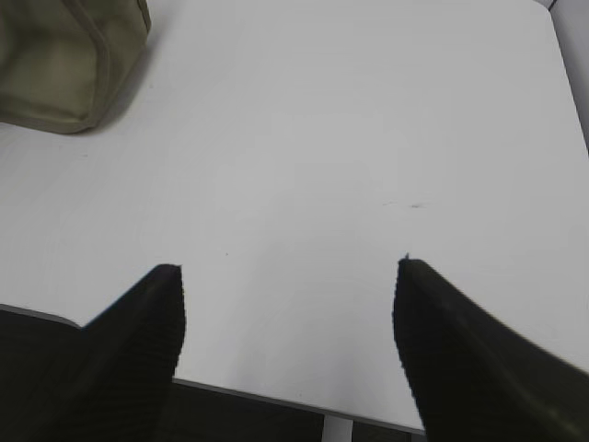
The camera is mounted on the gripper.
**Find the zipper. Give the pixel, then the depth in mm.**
I can't spot any zipper.

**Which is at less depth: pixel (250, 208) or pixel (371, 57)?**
Between pixel (250, 208) and pixel (371, 57), the lens is nearest to pixel (250, 208).

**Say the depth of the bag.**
The photo places the bag at a depth of 387 millimetres.

